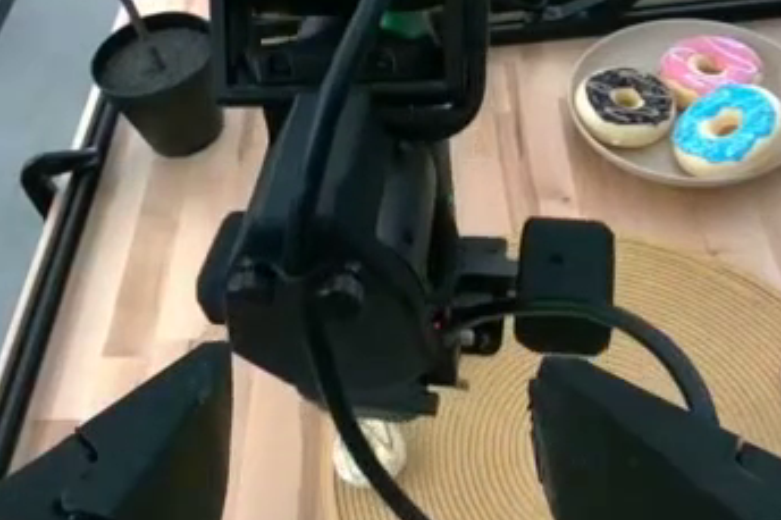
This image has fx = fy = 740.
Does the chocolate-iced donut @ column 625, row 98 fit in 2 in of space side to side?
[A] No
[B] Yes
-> A
